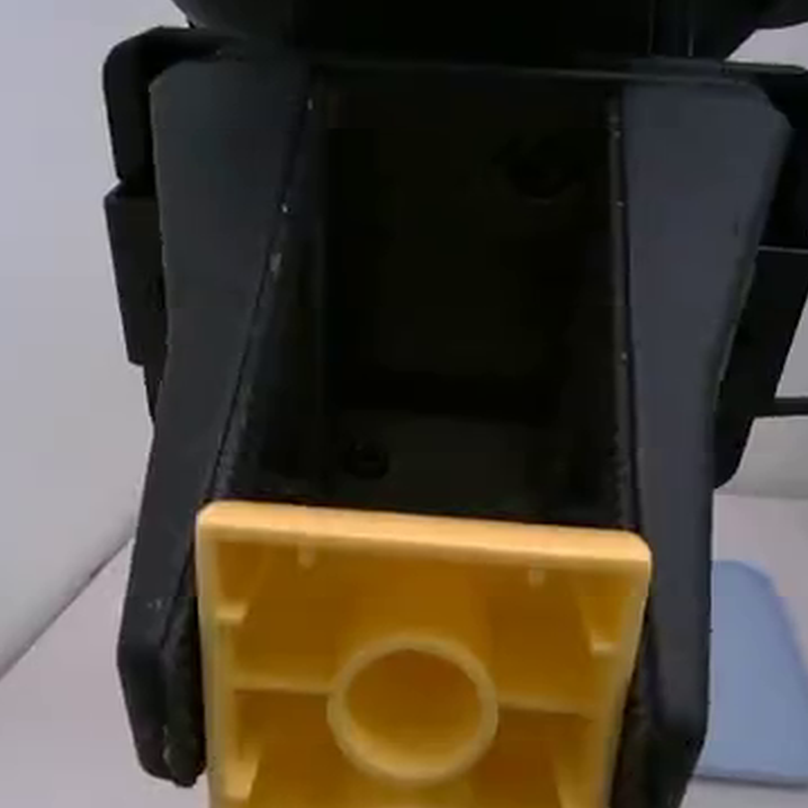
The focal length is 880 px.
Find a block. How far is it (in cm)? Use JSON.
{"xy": [413, 773], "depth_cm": 7.1}
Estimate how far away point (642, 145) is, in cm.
9.5
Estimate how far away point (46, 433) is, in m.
0.697
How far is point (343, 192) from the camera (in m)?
0.115
